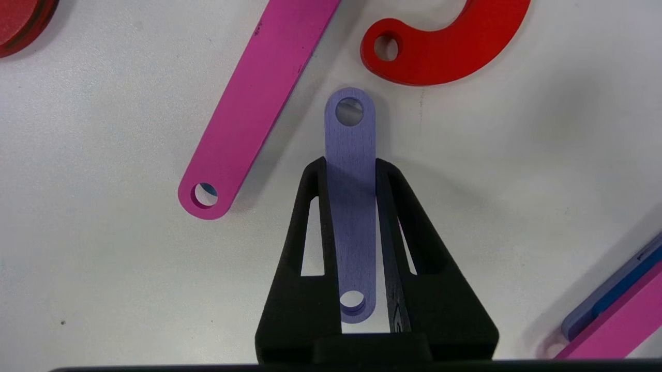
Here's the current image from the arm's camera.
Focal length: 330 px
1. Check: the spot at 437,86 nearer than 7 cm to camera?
no
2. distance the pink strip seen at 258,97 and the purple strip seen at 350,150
Looks like 3.7 cm.
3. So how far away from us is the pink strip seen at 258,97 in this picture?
Around 11.5 cm.
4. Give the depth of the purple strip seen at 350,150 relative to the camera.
It's roughly 11.5 cm from the lens.
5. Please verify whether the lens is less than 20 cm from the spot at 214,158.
yes
